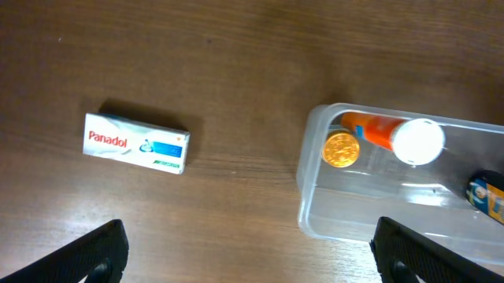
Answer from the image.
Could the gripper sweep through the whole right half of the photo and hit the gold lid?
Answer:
yes
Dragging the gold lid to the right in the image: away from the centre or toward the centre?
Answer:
away from the centre
